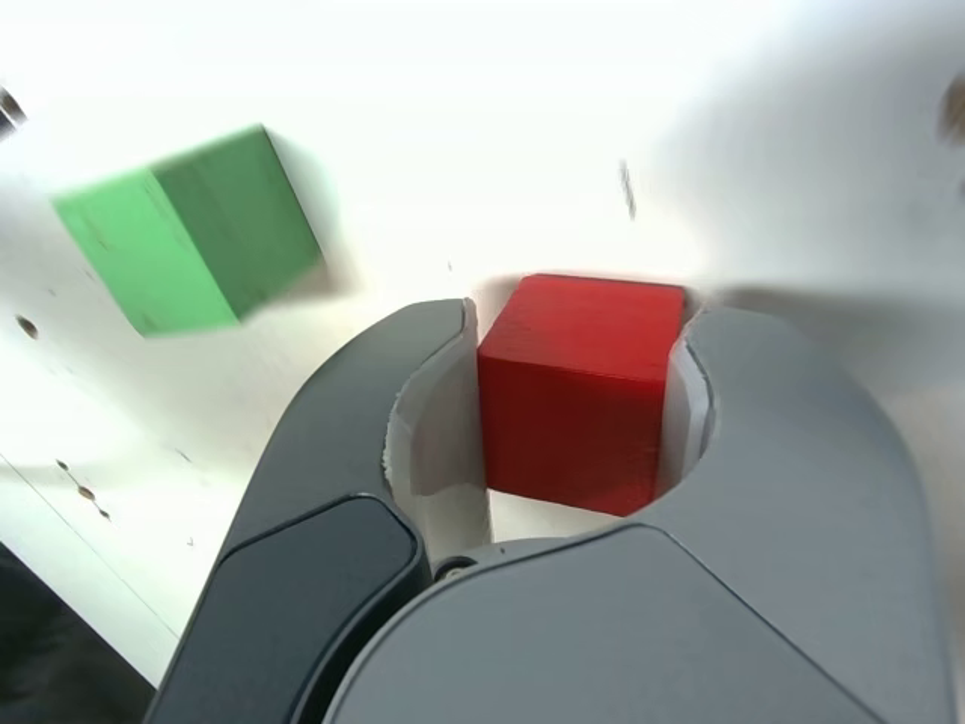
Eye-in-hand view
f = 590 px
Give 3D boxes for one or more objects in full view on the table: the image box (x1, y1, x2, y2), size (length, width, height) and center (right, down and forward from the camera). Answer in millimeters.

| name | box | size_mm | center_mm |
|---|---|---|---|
| green cube | [54, 127, 321, 335] | [39, 35, 43] | [-74, -36, 156] |

